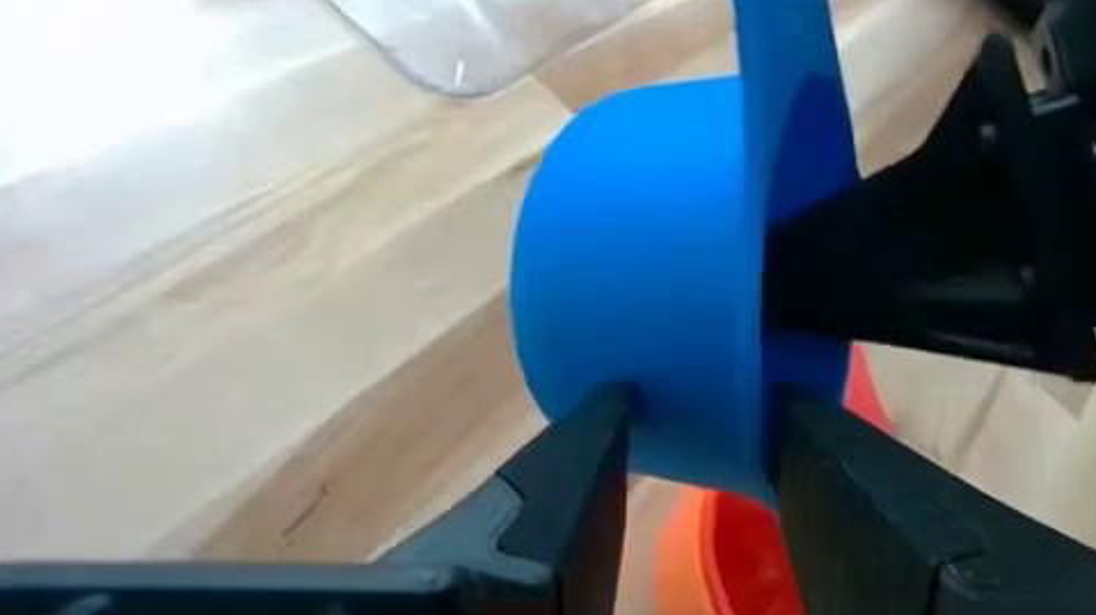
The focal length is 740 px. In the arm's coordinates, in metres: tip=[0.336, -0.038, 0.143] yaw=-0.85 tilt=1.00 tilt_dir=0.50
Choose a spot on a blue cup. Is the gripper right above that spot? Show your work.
Blue cup: pixel (646, 316)
Spot straight below the gripper: (706, 416)
Gap right in the image ≈ -0.011 m
Gap up in the image ≈ 0.012 m
Image right, in the arm's axes = (cos(yaw), sin(yaw)) = (cos(-0.85), sin(-0.85)) = (0.660, -0.751)
Image up, in the arm's axes = (-sin(yaw), cos(yaw)) = (0.751, 0.660)
Move = gap right × image right + gap up × image up = -0.011 × (0.660, -0.751) + 0.012 × (0.751, 0.660) = (0.002, 0.016) m
Goal = tip + move = (0.336, -0.038) + (0.002, 0.016) = (0.338, -0.022) m
Distance to move = √(0.002² + 0.016²) = 0.016 m
Lined up (within 0.02 m)? 0.016 < 0.02, so yes
